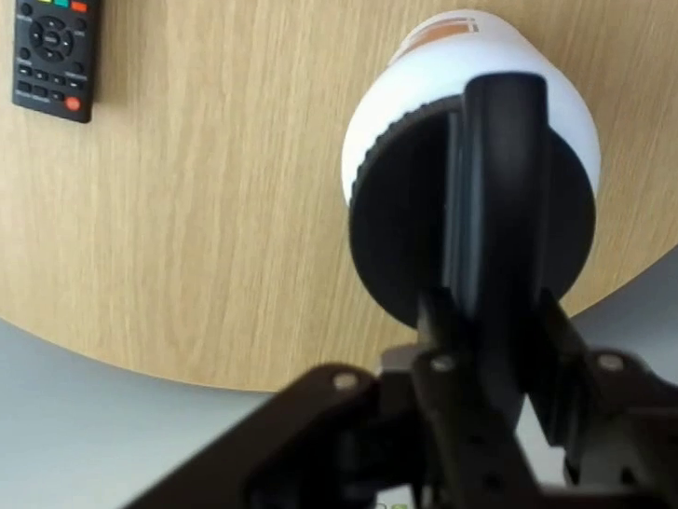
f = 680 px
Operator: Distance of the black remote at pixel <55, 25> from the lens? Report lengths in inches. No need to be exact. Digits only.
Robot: 16
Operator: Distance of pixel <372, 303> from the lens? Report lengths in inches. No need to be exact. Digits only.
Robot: 19
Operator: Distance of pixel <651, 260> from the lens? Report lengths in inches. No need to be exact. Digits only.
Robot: 18
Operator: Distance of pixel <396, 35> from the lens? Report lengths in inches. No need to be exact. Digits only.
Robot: 16
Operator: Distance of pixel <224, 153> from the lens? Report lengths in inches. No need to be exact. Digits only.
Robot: 18
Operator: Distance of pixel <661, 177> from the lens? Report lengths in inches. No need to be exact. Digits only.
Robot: 17
